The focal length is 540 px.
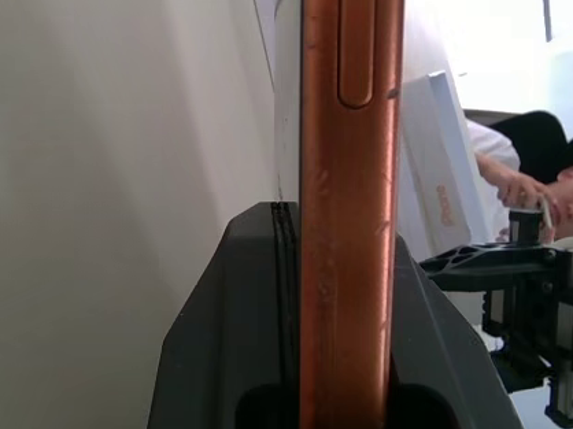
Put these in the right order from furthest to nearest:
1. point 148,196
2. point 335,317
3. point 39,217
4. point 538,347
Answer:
point 538,347
point 148,196
point 39,217
point 335,317

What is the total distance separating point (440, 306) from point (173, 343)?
0.114 ft

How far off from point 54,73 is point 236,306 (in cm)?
7.2

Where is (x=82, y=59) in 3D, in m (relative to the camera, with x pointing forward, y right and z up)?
(0.118, -0.046, 0.035)

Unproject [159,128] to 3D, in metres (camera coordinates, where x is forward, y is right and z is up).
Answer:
(0.141, -0.034, 0.023)

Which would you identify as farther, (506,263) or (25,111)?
(506,263)

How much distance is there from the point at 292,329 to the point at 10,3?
0.087 meters

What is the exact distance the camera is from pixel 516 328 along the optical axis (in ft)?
0.860

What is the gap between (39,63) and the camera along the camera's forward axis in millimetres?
105

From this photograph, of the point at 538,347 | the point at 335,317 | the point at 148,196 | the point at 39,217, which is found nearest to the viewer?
the point at 335,317

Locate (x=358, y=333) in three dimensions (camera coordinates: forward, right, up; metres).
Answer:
(0.059, 0.008, -0.013)

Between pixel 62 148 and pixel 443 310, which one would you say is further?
pixel 62 148

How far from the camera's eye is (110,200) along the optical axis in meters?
0.118

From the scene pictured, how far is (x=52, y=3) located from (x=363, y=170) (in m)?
0.091

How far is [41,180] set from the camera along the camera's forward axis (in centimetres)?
10.1

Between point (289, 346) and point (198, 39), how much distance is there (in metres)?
0.131

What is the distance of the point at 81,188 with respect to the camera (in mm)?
110

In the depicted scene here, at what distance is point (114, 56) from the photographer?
0.421 ft

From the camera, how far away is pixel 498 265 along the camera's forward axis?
10.15 inches

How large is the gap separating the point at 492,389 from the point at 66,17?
0.110 metres

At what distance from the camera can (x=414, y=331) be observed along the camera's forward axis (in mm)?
69

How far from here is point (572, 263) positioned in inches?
9.38

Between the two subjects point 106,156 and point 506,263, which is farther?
point 506,263
